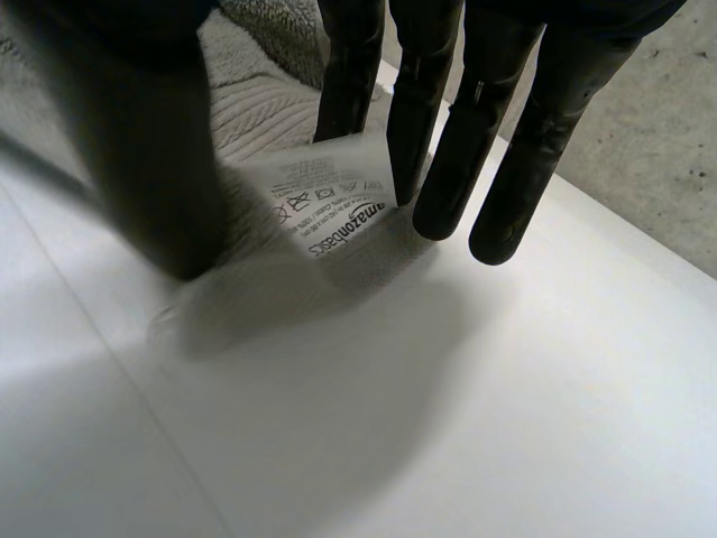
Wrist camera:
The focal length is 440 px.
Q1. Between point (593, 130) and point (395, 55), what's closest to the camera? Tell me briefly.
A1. Going with point (593, 130).

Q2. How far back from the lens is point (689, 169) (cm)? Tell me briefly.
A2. 45.9 centimeters or so.

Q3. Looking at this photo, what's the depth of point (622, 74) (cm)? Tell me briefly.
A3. 47.7 centimeters, roughly.

